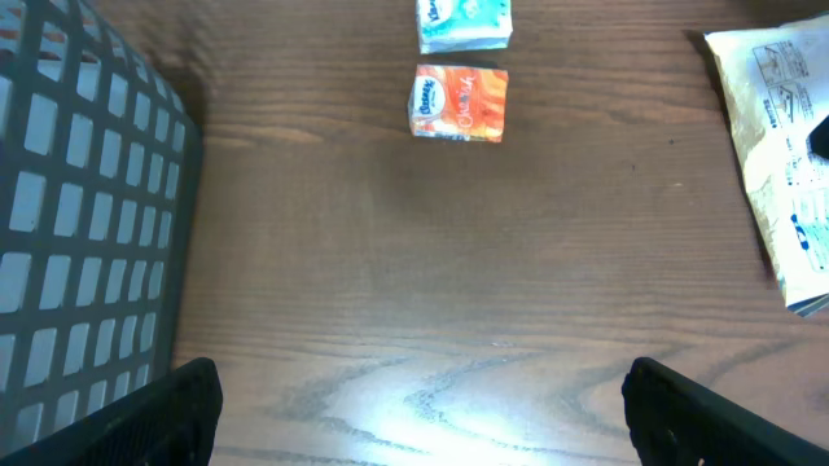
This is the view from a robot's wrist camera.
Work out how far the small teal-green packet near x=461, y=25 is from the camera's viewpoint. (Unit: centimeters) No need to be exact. About 33 cm.
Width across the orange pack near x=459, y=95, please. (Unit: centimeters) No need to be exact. About 7 cm.
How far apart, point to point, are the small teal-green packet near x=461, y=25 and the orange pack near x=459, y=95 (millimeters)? About 58 mm.
